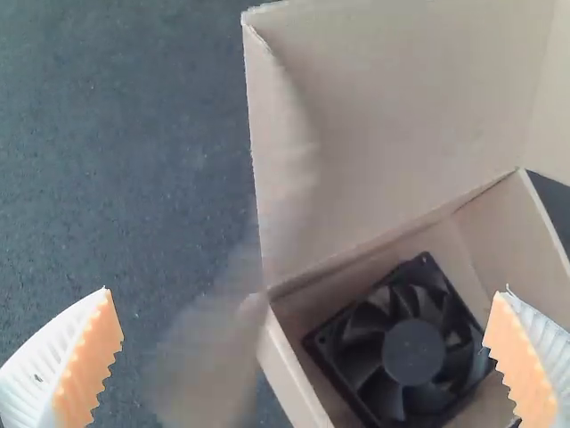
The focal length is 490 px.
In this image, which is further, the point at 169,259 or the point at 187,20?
the point at 187,20

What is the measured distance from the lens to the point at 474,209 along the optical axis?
323 mm

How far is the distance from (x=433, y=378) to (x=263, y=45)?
22.5cm

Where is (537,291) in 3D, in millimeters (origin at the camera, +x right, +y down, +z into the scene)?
(151, 45, 288)

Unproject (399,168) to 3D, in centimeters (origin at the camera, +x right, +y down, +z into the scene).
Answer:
(4.0, -2.4, 20.9)

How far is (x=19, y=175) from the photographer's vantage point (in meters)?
0.282

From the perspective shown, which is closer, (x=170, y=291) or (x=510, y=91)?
(x=510, y=91)

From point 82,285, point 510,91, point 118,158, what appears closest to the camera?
point 510,91

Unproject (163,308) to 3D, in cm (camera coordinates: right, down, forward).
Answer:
(-8.7, 5.1, 28.3)

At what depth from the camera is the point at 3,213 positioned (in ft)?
0.892

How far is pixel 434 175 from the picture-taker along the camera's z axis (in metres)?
0.226

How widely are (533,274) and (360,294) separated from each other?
0.384 feet

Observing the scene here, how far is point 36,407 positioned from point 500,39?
0.674ft

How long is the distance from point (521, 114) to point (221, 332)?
212mm

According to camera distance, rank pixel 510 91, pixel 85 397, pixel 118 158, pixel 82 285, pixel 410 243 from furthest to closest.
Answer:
pixel 410 243
pixel 118 158
pixel 82 285
pixel 510 91
pixel 85 397

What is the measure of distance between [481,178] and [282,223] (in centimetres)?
12.0

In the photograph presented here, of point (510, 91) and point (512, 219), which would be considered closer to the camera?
point (510, 91)

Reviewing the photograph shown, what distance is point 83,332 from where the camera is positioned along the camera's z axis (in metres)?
0.103

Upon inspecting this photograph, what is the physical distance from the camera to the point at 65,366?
0.091 meters

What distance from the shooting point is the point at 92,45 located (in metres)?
0.325

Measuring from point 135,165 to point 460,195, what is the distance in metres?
0.203

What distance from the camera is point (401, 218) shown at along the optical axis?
24.0cm

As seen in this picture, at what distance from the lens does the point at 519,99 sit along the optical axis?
0.705 ft
